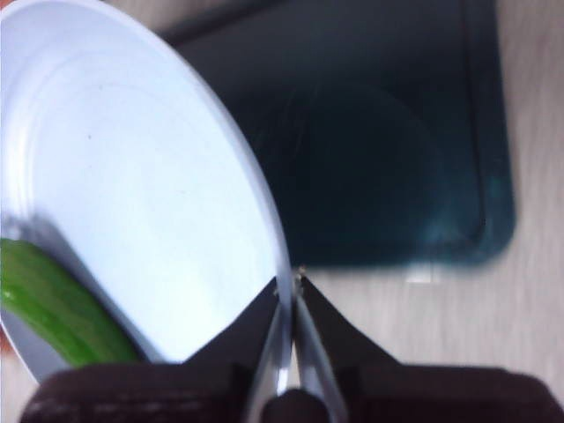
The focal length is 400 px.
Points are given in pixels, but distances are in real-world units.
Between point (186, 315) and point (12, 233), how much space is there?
115 millimetres

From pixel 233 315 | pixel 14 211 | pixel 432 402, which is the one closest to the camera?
pixel 432 402

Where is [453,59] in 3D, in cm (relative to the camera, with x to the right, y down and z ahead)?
(7.7, -7.1, 18.8)

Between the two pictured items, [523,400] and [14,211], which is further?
[14,211]

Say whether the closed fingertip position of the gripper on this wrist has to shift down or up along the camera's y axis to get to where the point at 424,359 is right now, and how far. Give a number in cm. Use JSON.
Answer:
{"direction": "down", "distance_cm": 5.5}

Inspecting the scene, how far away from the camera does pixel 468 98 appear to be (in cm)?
18.7

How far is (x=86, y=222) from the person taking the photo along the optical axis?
0.190 meters

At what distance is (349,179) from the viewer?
0.726 feet

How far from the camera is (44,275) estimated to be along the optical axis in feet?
0.648

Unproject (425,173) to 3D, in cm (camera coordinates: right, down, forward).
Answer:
(6.9, -1.9, 20.1)

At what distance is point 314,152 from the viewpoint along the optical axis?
9.03 inches

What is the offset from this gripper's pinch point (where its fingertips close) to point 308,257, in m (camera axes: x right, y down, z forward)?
(0.012, 0.003, 0.105)

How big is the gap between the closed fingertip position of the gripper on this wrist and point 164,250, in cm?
6.6

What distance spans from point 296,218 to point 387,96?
8.7cm

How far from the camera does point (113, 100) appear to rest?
0.156 meters

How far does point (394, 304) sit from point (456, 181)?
0.075 meters

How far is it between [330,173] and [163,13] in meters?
0.165

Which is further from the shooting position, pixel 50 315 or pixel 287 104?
pixel 287 104

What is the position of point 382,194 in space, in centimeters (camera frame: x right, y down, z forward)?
(5.0, -0.9, 21.3)

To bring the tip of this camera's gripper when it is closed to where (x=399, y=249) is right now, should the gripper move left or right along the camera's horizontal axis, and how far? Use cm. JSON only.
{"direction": "right", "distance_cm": 5.9}

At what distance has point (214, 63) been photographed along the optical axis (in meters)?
0.255

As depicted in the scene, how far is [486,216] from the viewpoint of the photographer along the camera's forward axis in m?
0.189

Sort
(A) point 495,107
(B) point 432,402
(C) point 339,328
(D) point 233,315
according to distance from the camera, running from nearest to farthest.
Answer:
(B) point 432,402
(C) point 339,328
(D) point 233,315
(A) point 495,107

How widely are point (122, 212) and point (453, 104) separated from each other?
0.161 meters

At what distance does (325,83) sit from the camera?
221mm

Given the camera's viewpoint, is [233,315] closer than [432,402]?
No

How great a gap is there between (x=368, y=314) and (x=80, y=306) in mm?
152
